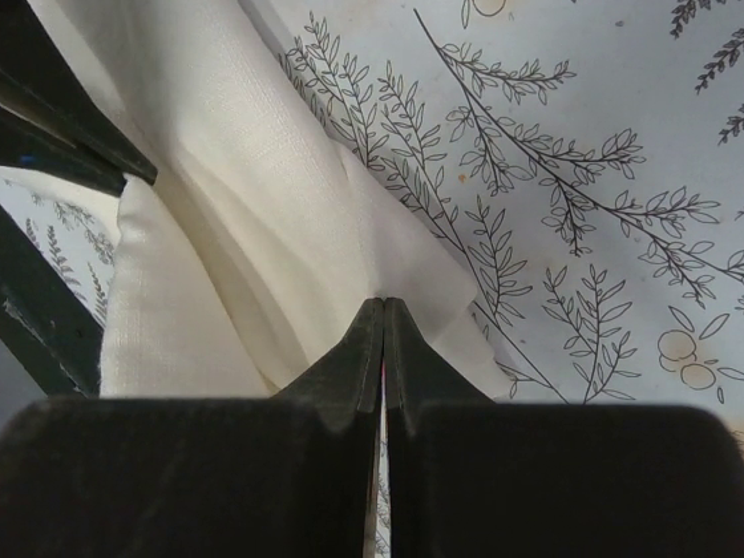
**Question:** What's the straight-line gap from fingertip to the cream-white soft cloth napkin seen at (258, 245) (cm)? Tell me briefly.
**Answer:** About 5.3 cm straight-line.

